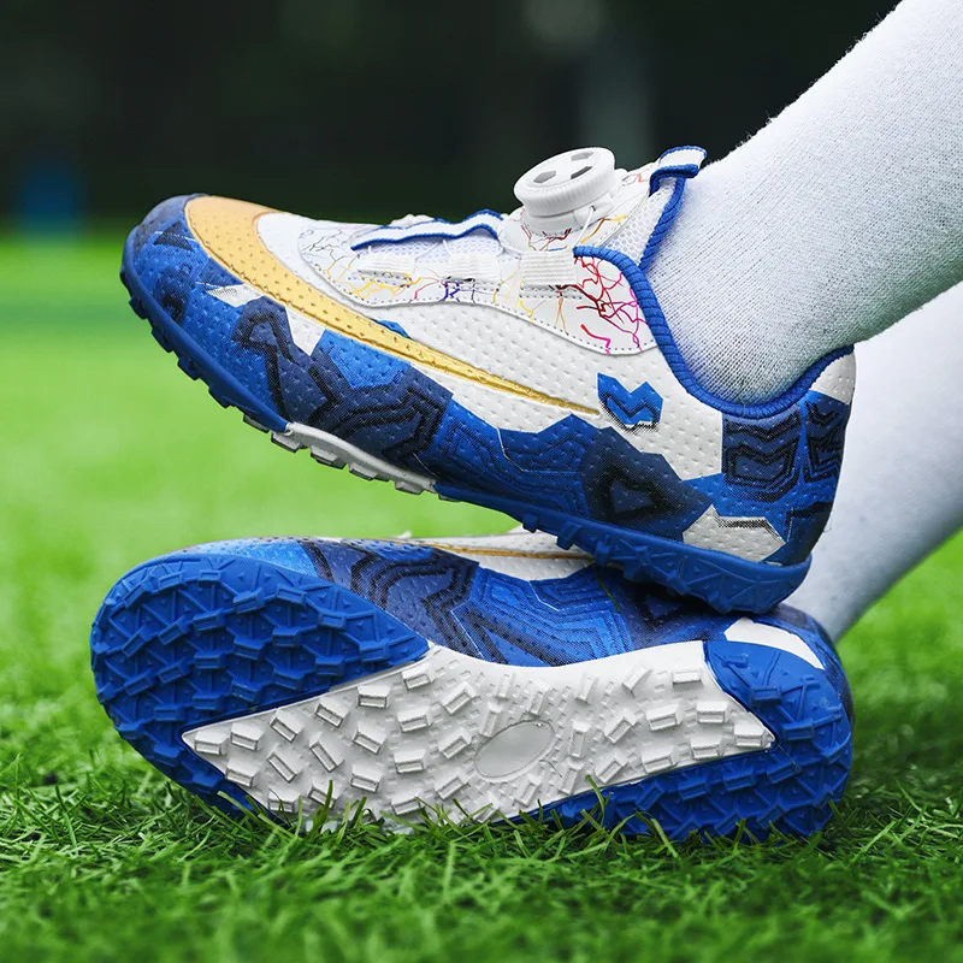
(1) What length does the shoe upper near (502, 353) have? (Unit: millimeters) Leave out the unit.
Solution: 242
(2) Please work out how wide the blue and white sneaker near (471, 689) is. (Unit: millimeters) Leave out the unit.
Solution: 88
(3) What's the span of the dial knob along its longest direction? (Unit: millimeters) Leave out the unit.
Solution: 33
(4) Give me the direct distance from the dial knob near (568, 188) to the gold stripe on shoe near (296, 294). (Unit: millimeters) Leave out the unit.
Solution: 98
